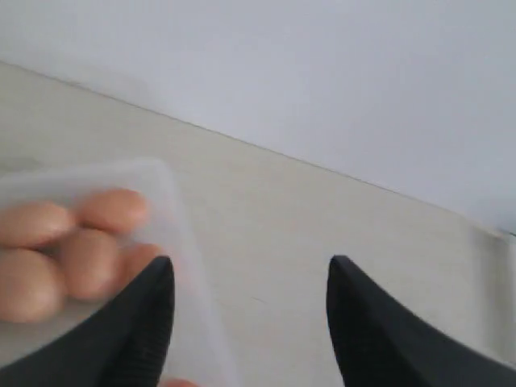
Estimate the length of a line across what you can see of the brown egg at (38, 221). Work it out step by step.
Physical span ~ 3.6 cm
Opposite edges: (38, 201), (38, 247)
Span in the image = 247 - 201 = 46 px
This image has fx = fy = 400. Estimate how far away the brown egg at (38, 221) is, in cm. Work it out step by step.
Distance from the camera = focal length * physical span / span in the image = 400 * 3.6 / 46 = 31.3 cm
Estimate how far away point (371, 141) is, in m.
0.487
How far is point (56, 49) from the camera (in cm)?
42.1
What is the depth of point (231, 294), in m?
0.377
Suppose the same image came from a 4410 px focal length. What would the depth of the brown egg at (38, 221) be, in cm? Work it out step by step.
Distance from the camera = focal length * physical span / span in the image = 4410 * 3.6 / 46 = 345.1 cm
